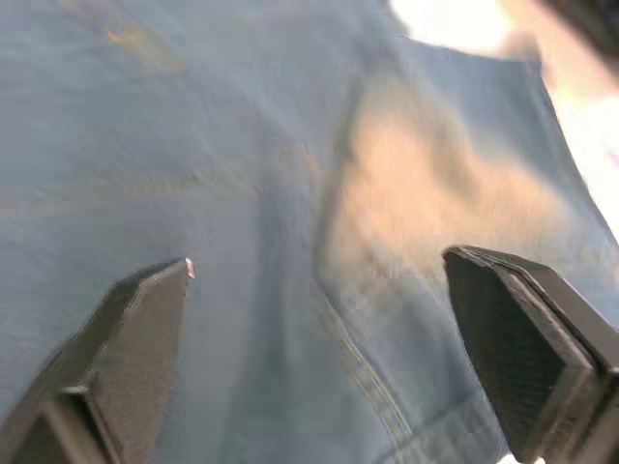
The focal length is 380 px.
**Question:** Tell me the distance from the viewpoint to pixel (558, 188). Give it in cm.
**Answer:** about 28.3cm

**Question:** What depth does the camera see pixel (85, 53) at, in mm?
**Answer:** about 217mm

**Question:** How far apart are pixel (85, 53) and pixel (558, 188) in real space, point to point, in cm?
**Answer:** about 34.0cm

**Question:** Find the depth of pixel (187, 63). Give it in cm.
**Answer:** about 23.3cm

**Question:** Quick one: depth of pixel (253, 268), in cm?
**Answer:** about 19.5cm

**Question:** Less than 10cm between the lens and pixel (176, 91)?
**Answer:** no

